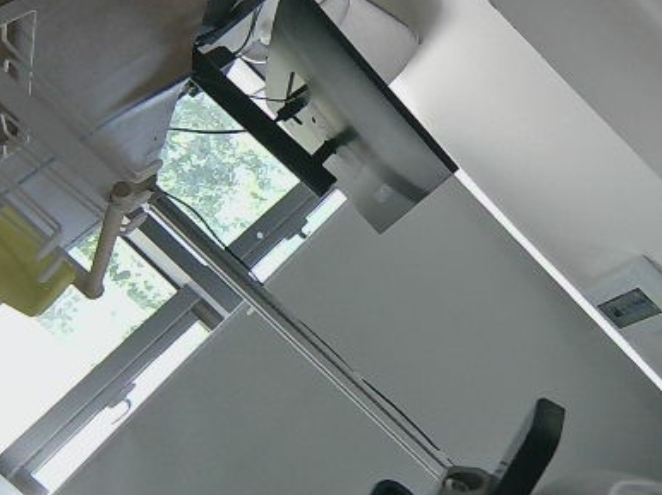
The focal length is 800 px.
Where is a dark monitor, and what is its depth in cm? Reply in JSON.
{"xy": [349, 120], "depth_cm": 112.1}
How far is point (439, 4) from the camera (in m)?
2.431
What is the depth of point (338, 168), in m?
1.313
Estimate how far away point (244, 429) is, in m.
2.411
